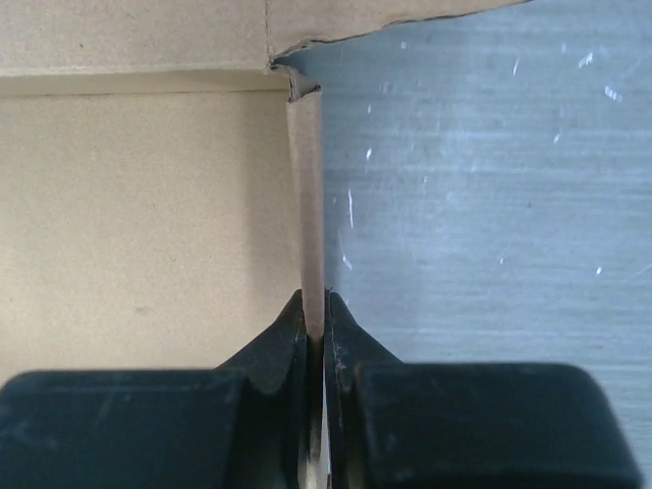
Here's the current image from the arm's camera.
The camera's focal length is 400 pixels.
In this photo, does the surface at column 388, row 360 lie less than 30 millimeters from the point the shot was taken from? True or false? false
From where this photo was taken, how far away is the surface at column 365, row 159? 165 millimeters
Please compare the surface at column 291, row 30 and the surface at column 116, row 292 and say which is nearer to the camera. the surface at column 291, row 30
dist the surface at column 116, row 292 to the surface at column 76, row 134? 72 millimeters
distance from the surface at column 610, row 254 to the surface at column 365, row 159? 125 millimeters
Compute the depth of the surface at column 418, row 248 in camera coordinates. 184 millimeters
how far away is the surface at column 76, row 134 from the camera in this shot 157 millimeters
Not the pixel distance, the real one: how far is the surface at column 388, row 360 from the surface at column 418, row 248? 107 millimeters
